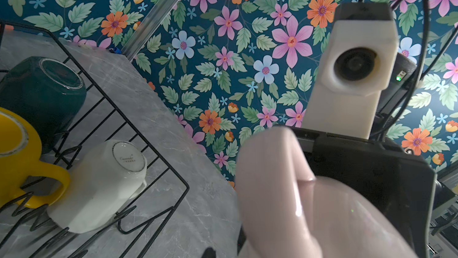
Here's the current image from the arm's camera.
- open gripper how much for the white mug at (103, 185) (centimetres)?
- 7.4 centimeters
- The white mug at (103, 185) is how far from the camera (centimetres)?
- 24.9 centimeters
